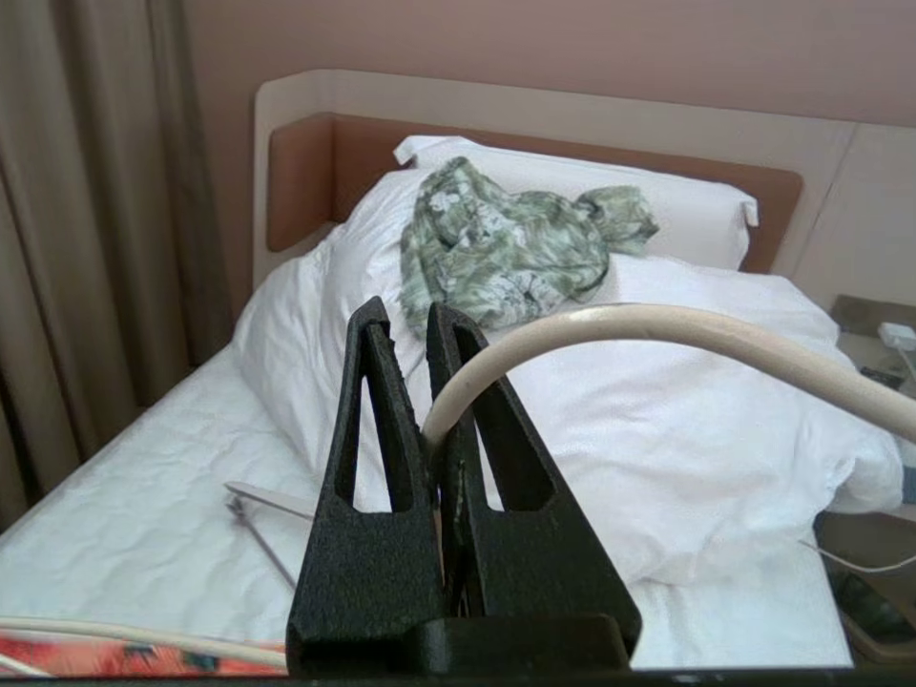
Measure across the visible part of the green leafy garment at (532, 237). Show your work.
Physical size ≈ 43.8 cm
Endpoints: (401, 249), (658, 227)
Size in the image = sqrt((658 - 401)^2 + (249 - 227)^2) = 258 px
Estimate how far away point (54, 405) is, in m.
1.645
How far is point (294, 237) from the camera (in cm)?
155.2
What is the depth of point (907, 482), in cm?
117.3
